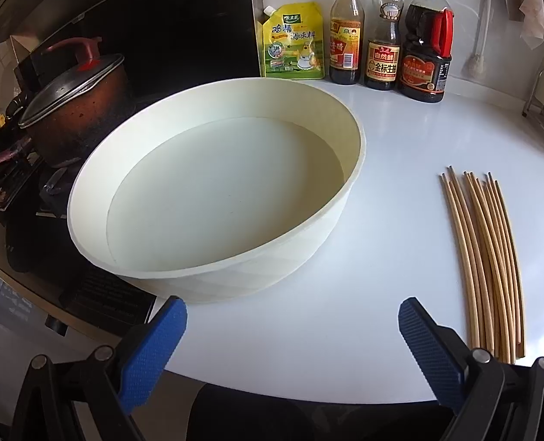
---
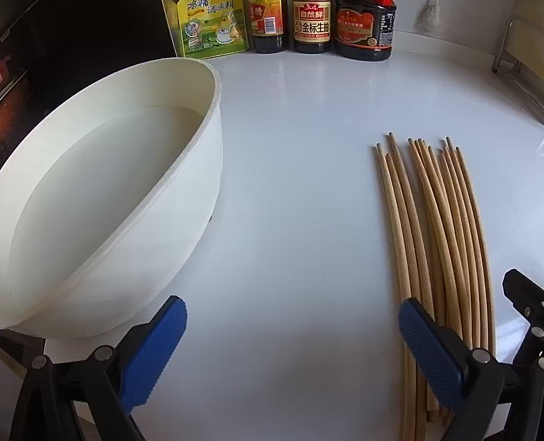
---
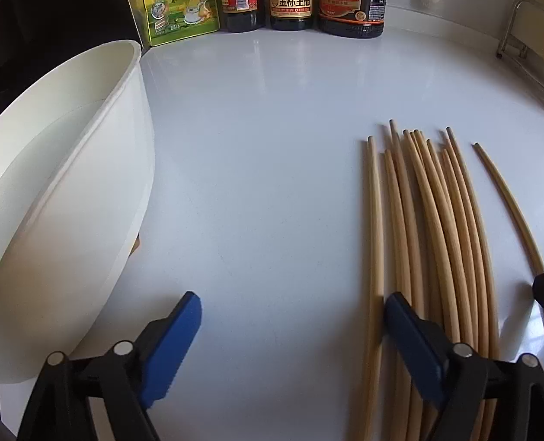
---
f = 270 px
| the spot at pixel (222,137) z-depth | 18.6 cm. |
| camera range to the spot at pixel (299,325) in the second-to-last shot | 14.6 cm. |
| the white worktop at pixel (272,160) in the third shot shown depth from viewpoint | 16.9 cm. |
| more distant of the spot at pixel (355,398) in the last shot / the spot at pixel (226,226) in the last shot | The spot at pixel (226,226) in the last shot. |
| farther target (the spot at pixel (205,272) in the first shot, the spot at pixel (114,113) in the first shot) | The spot at pixel (114,113) in the first shot. |
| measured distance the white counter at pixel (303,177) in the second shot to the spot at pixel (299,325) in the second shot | 11.8 cm. |
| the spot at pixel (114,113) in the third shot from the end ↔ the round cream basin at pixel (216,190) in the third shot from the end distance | 20.5 cm. |
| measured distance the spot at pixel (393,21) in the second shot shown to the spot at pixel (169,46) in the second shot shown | 37.8 cm. |
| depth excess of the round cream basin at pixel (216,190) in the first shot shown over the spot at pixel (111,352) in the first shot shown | 19.2 cm. |
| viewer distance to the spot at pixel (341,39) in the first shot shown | 39.1 cm. |
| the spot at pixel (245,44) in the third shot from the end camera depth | 42.6 cm. |
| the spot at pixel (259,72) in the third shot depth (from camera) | 23.9 cm. |
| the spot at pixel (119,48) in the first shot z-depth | 44.2 cm. |
